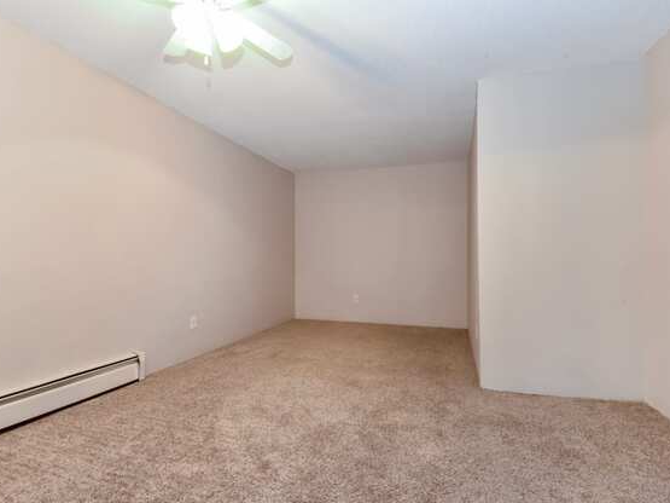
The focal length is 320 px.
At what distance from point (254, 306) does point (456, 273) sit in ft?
8.87

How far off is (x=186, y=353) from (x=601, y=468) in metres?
2.98

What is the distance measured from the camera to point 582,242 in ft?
7.03

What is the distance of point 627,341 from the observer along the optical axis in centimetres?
209

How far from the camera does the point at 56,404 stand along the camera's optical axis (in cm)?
192

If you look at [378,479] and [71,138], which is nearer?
[378,479]

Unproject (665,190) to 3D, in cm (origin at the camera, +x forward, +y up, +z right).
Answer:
(186, 36, 195)

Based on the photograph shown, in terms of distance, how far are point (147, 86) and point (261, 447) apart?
2.59m

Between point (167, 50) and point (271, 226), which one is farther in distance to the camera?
point (271, 226)

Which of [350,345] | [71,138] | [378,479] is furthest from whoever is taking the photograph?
[350,345]

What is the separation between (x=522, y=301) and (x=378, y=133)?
7.02 ft

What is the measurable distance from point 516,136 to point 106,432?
3149mm

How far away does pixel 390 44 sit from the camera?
6.32 ft

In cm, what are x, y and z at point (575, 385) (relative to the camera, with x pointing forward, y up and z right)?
(216, -91, 164)

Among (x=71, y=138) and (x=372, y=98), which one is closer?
(x=71, y=138)

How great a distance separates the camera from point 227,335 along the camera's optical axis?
3479mm

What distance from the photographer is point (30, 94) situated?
6.04ft

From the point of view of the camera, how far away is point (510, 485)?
4.36 feet

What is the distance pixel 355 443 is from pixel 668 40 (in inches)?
113

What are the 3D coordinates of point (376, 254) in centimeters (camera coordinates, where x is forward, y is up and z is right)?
(464, -5, 60)

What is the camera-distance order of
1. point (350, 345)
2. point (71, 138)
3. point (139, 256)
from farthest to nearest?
1. point (350, 345)
2. point (139, 256)
3. point (71, 138)

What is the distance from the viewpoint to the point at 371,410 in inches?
78.3

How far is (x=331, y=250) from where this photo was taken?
483 centimetres
